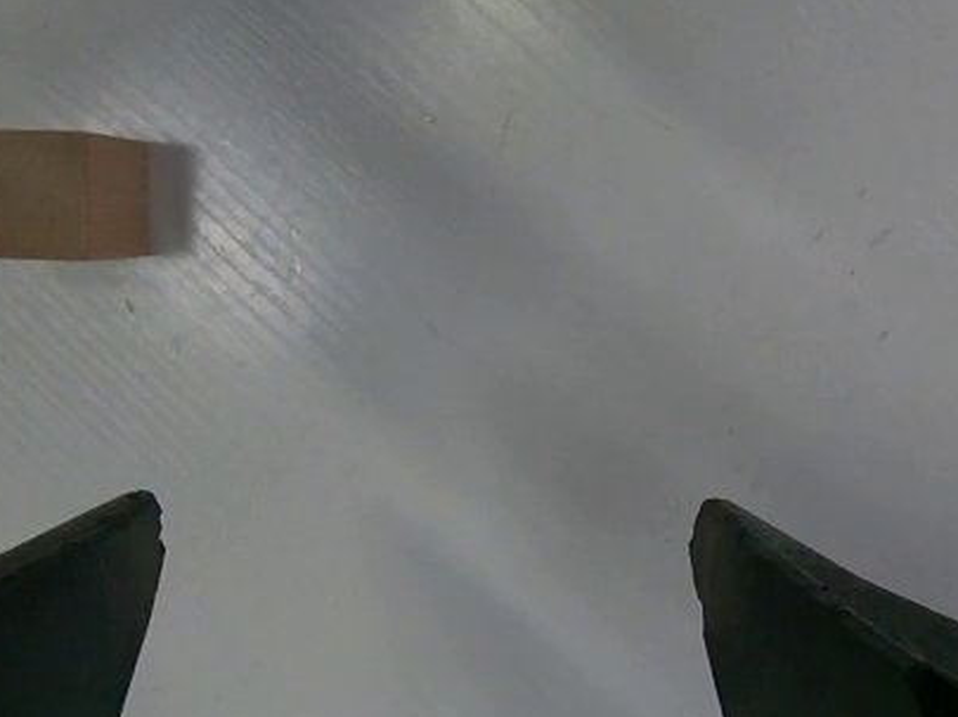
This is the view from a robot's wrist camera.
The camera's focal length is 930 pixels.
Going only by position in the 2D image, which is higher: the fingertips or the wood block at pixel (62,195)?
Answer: the wood block at pixel (62,195)
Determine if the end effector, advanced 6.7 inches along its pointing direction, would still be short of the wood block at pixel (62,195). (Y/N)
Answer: N
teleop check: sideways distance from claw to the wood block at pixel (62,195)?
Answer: left 3 inches
